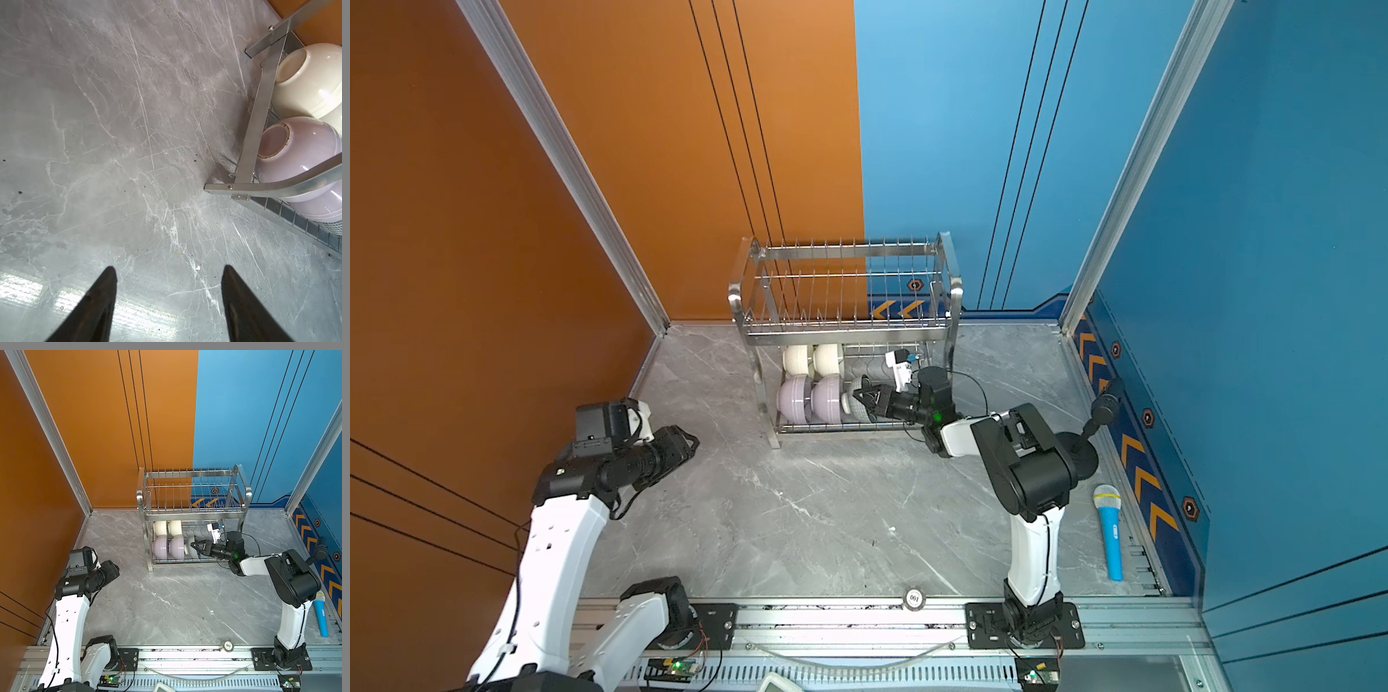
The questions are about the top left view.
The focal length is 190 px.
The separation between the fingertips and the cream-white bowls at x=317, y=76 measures 0.30 m.
